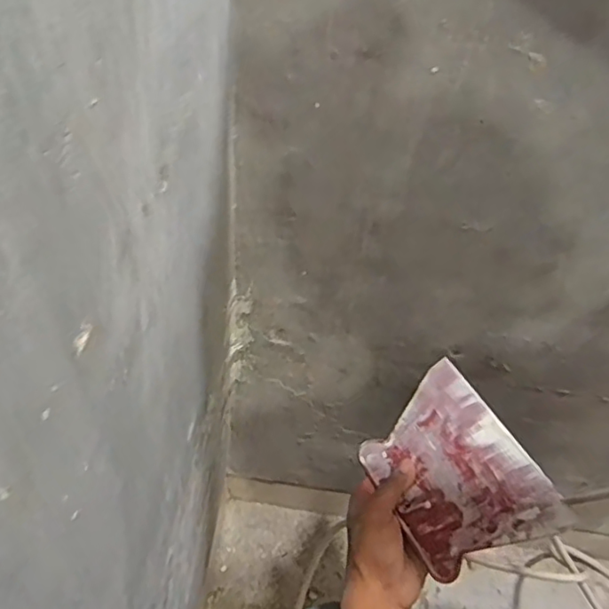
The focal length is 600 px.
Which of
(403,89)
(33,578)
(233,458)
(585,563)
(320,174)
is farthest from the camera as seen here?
(585,563)

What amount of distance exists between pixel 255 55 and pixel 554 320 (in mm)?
341

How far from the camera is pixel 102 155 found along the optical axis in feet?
0.651

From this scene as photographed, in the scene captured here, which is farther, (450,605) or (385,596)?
(450,605)

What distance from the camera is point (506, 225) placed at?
1.514ft

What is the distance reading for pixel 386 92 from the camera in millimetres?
396

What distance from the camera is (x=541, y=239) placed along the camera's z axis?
467 millimetres

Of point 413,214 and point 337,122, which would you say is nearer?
point 337,122

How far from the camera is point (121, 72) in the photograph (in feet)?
0.674

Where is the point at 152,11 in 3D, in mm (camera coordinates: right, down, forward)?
(-58, -112, 228)

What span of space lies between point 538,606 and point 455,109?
2.473 feet

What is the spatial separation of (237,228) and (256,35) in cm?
16.7

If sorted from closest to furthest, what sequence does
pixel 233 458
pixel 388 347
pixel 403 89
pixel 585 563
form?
1. pixel 403 89
2. pixel 388 347
3. pixel 233 458
4. pixel 585 563

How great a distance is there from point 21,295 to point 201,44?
0.200m

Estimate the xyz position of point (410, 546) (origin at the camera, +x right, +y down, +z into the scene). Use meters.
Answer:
(0.091, 0.208, 0.514)

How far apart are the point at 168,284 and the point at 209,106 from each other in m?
0.110

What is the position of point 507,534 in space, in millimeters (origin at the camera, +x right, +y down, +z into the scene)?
(162, 184, 477)

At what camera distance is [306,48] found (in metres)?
0.381

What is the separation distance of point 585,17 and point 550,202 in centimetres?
13.5

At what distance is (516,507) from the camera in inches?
19.03

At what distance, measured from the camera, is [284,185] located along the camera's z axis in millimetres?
463

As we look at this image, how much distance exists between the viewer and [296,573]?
861mm
